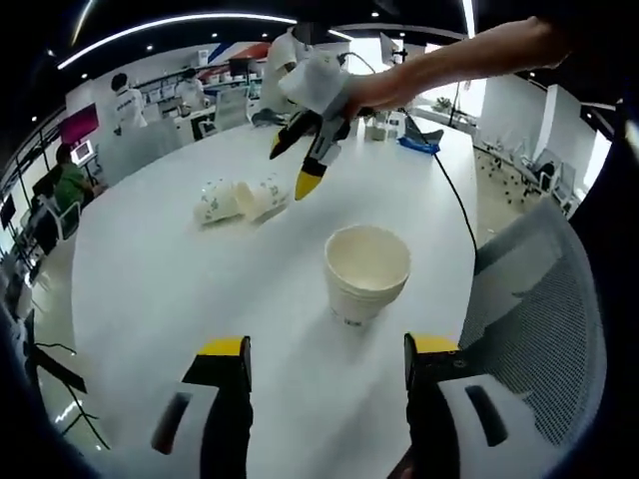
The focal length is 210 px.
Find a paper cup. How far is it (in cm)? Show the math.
Position in the image: (267, 195)
Edges: (254, 183), (269, 211)
Apparent size = √((269 - 254)² + (211 - 183)²) = 32 px
True size ≈ 5.4 cm
Distance = focal length · true size / apparent size = 210 · 5.4 / 32 = 35.4 cm
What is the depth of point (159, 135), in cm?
68.6
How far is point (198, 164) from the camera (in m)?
0.608
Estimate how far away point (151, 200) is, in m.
0.443
